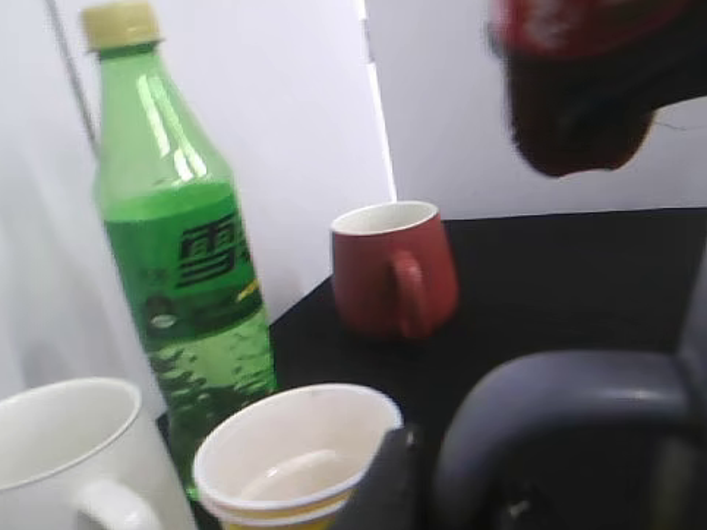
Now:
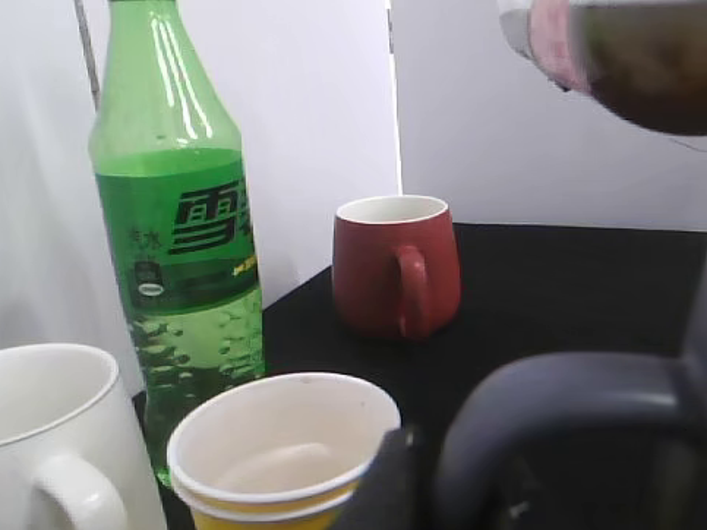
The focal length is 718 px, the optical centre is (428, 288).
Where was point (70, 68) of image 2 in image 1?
[67, 119]
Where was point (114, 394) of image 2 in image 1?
[140, 421]
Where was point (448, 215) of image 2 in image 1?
[439, 219]
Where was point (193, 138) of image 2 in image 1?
[189, 178]
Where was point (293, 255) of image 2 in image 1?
[294, 268]
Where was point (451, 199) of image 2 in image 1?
[442, 199]
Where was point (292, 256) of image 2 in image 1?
[293, 269]
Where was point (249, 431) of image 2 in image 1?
[266, 443]
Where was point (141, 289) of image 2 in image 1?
[154, 321]
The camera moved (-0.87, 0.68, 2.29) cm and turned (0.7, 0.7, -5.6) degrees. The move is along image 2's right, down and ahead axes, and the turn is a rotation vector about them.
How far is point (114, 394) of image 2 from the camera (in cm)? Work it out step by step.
In image 1: (140, 421)
Lens distortion: small
Without the rotation = (140, 421) rotated by (-0.7, -0.7, 5.6) degrees = (117, 401)
Parallax in y = 401 − 394 = 7 px, too small to triangulate
Estimated depth ≈ 27.0 cm
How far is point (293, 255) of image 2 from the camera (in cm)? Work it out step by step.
In image 1: (294, 268)
Lens distortion: small
Without the rotation = (294, 268) rotated by (-0.7, -0.7, 5.6) degrees = (287, 263)
Parallax in y = 263 − 255 = 8 px, too small to triangulate
Estimated depth ≈ 59.3 cm
